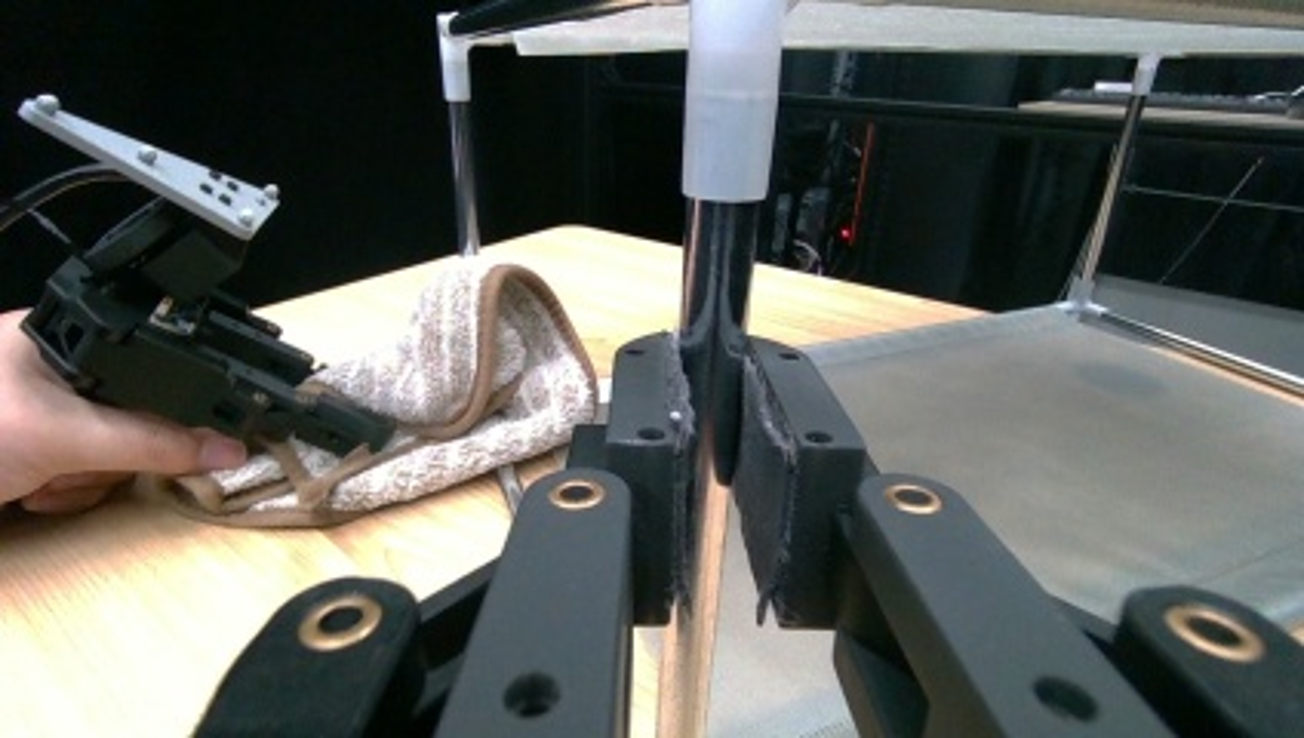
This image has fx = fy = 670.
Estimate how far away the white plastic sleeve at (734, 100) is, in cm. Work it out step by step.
Real size ≈ 1.1 cm
Opposite edges: (688, 97), (777, 103)
Apparent size = √((777 - 688)² + (103 - 97)²) = 89 px
Distance from the camera = focal length · real size / apparent size = 670 · 1.1 / 89 = 8.3 cm
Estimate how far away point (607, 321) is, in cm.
50.8
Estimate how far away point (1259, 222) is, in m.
1.432
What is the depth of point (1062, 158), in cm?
165.7
